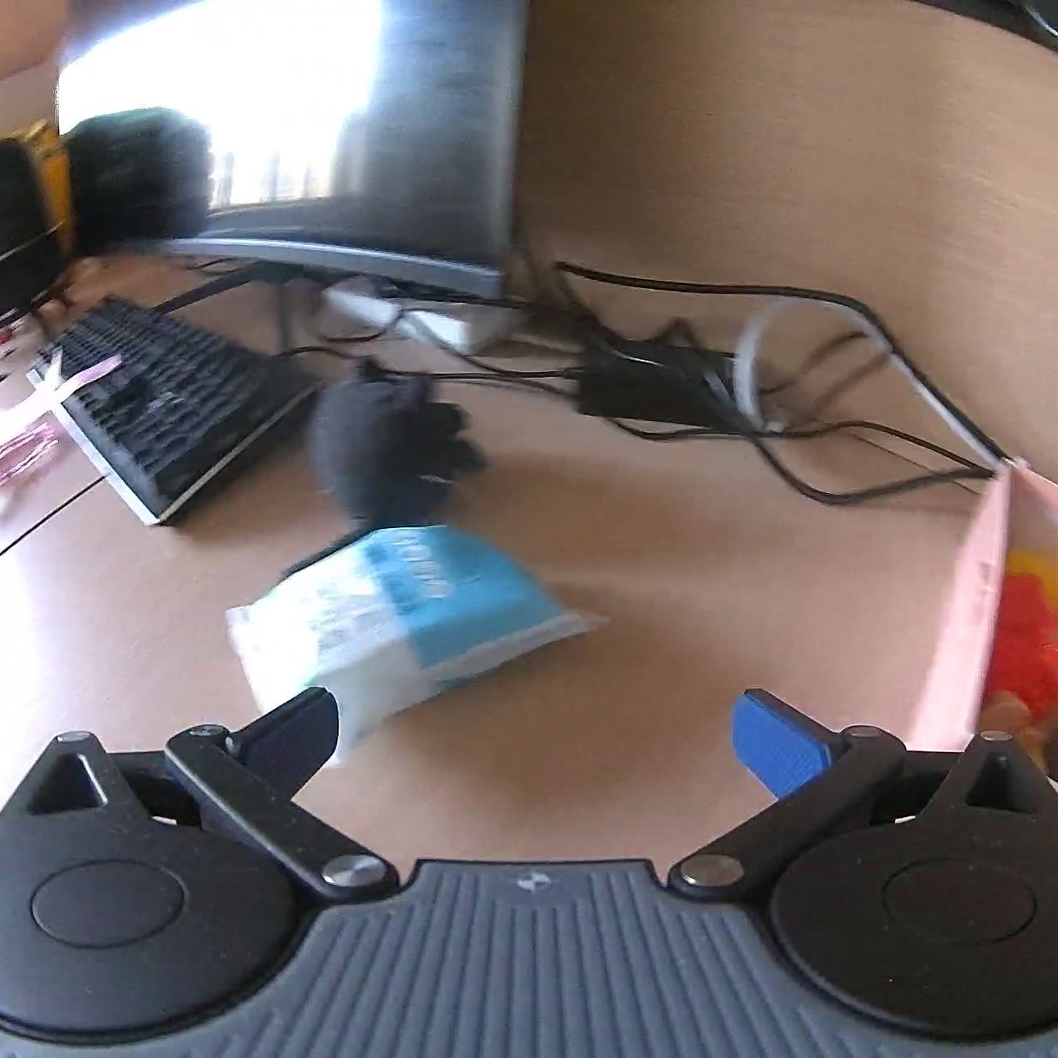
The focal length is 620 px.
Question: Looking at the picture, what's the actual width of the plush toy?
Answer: Probably around 2.8 in.

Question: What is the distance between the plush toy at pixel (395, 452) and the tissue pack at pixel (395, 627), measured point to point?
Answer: That's roughly 3.8 in.

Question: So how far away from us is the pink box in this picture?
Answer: The depth is 7.8 in.

